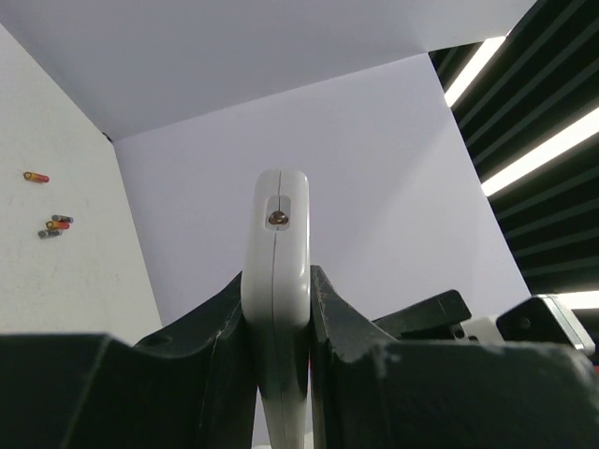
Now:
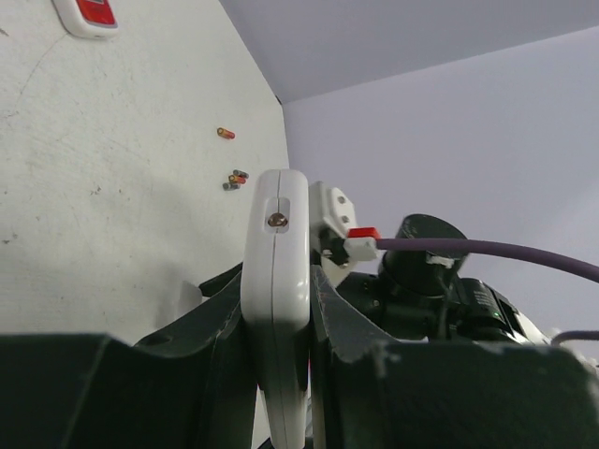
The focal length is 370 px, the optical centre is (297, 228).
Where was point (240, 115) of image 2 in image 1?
[55, 156]
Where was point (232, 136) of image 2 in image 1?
[45, 179]
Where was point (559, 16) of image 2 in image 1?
[347, 58]
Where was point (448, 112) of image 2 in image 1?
[276, 139]
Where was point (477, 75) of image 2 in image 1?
[296, 106]
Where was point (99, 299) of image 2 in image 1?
out of view
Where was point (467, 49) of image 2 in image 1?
[283, 84]
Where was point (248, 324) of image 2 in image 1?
on the gripper
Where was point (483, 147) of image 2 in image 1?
[310, 167]
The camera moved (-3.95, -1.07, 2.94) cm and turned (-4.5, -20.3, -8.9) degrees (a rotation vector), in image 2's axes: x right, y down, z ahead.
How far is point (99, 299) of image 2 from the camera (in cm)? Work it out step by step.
In image 1: out of view, so can't triangulate
Depth ≈ 26.2 cm
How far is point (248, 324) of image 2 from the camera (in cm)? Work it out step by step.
In image 1: it moves with the camera, so can't triangulate
Depth ≈ 9.0 cm
